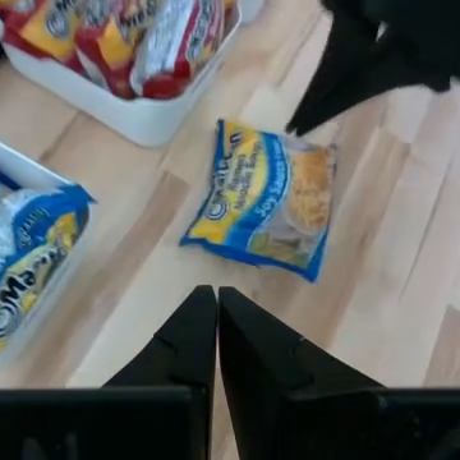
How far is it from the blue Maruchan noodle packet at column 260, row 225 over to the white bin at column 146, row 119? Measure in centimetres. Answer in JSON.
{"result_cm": 13.2}
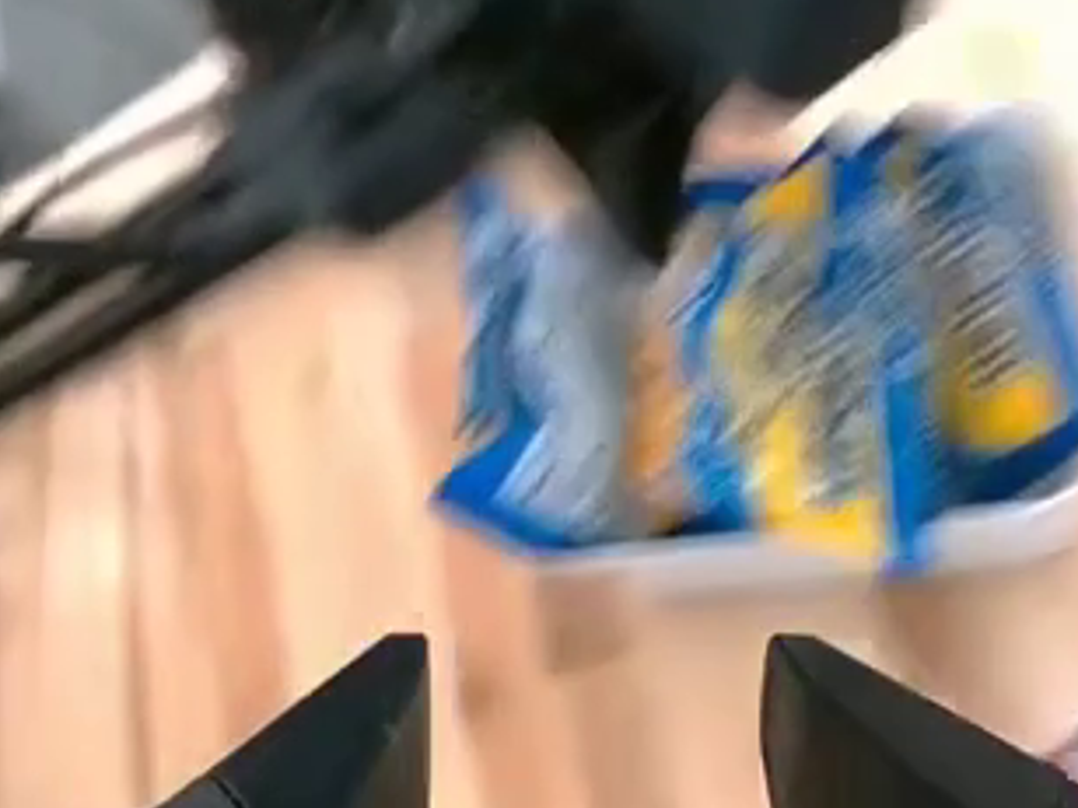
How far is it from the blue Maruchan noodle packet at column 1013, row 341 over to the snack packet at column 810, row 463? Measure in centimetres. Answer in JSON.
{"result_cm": 6.4}
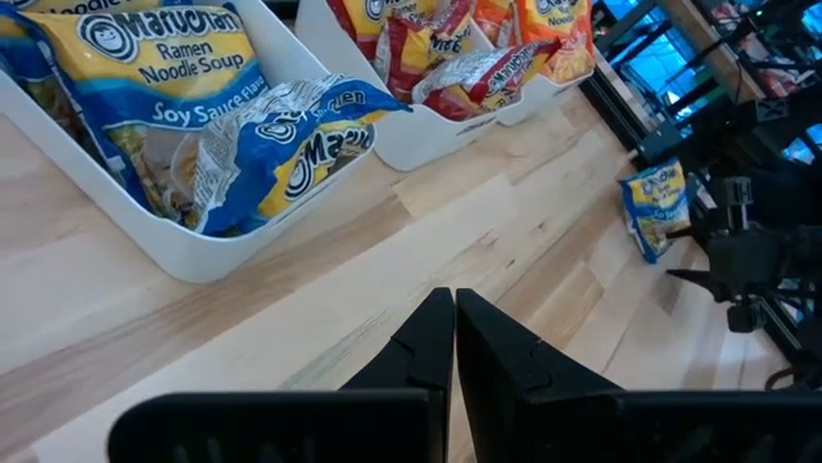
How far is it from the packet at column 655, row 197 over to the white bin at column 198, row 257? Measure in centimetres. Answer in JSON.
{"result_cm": 56.8}
